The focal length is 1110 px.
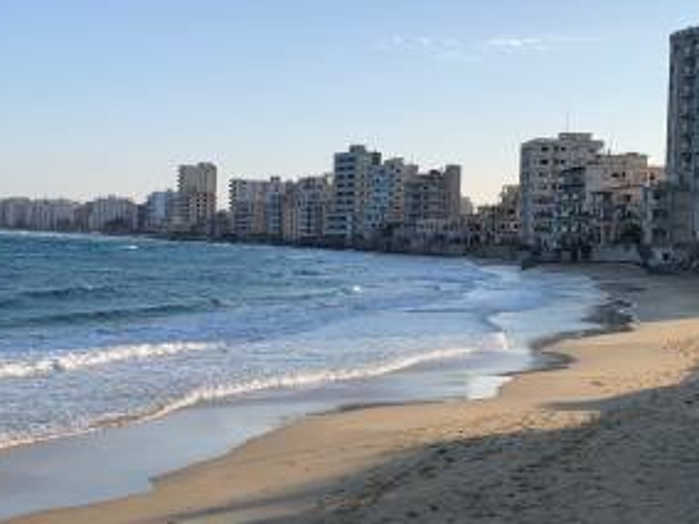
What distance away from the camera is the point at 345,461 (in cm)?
1542

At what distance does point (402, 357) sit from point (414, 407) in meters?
9.75

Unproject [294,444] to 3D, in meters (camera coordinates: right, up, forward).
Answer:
(-0.86, -2.85, 17.53)

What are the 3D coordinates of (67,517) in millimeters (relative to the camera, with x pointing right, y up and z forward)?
(-3171, -2890, 12768)

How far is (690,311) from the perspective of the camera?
5135cm

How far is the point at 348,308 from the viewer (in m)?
53.9

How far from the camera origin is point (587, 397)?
21876 millimetres

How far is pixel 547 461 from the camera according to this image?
14.1m

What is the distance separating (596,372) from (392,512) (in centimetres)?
1637

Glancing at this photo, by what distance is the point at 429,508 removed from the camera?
38.4 ft

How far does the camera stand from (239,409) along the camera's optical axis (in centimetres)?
2168

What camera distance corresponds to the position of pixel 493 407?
2083cm

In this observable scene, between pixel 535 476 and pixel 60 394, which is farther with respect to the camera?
pixel 60 394

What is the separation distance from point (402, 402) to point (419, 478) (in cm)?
908

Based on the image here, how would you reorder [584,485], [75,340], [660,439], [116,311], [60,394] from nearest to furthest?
[584,485]
[660,439]
[60,394]
[75,340]
[116,311]

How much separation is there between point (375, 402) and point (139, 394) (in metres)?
4.89

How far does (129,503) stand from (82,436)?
5.10 m

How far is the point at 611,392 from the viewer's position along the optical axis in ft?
74.0

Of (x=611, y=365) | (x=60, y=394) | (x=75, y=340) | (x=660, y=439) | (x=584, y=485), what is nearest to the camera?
(x=584, y=485)

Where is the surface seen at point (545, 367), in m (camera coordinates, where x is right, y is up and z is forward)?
(5.12, -2.77, 28.93)

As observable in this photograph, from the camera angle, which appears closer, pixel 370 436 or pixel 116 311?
pixel 370 436

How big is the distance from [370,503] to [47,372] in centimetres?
1576

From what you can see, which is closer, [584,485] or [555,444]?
[584,485]
